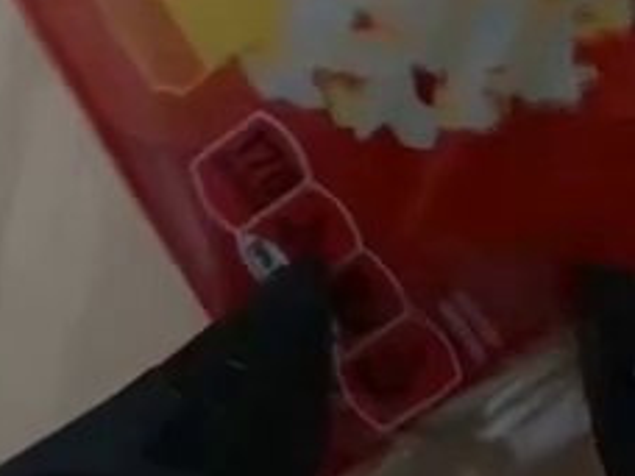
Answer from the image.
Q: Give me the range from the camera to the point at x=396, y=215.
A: ~10.4 centimetres
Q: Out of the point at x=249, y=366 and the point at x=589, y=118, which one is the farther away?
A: the point at x=589, y=118
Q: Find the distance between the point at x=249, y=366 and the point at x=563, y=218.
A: ~4.3 centimetres
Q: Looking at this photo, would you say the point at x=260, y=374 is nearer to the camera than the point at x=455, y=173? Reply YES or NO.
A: YES
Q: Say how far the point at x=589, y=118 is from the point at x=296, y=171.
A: ~3.4 centimetres
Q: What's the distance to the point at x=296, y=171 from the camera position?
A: ~10.7 centimetres
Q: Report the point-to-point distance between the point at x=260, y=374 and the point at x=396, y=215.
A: ~3.5 centimetres
